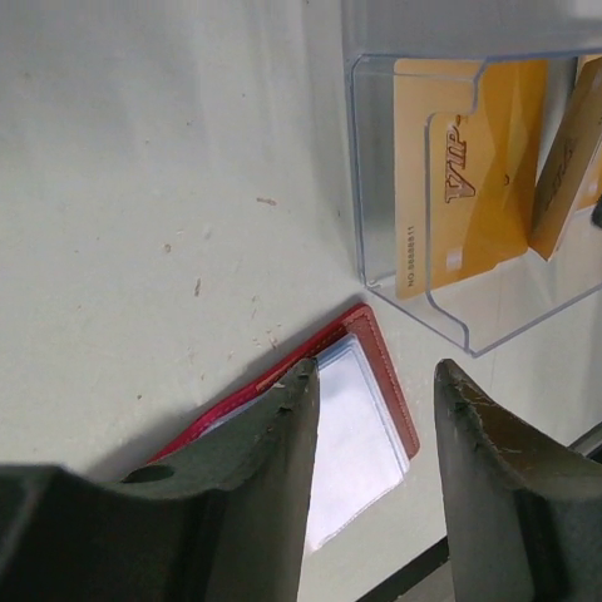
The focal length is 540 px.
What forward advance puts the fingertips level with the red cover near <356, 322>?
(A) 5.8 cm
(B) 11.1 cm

A

